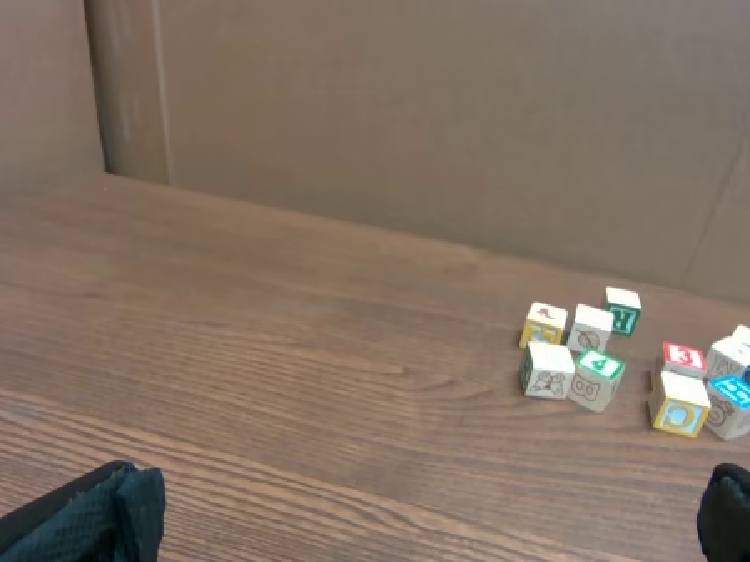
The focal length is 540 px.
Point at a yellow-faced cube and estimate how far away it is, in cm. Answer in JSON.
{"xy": [679, 403], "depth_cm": 37.2}
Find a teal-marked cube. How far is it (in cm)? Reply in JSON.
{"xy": [622, 306], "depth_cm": 48.1}
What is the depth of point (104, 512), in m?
0.081
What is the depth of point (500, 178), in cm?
60.9
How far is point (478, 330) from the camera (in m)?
0.472
